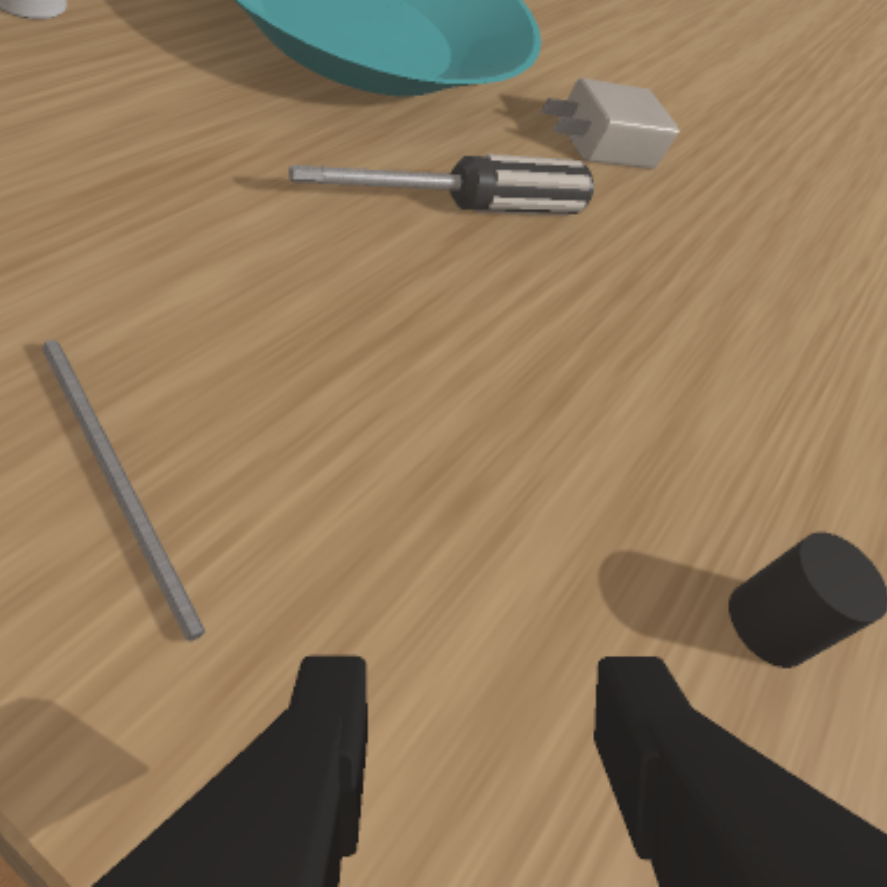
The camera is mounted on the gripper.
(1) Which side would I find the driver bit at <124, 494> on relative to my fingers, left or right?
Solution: left
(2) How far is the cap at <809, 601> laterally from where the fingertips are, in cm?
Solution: 8.2 centimeters to the right
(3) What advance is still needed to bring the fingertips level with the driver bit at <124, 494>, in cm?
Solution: 5.4 centimeters
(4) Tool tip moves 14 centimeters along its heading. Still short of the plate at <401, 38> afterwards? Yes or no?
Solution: yes
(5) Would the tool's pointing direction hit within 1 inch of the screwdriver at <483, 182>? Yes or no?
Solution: no
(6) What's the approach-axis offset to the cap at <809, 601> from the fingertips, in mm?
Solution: 66 millimeters
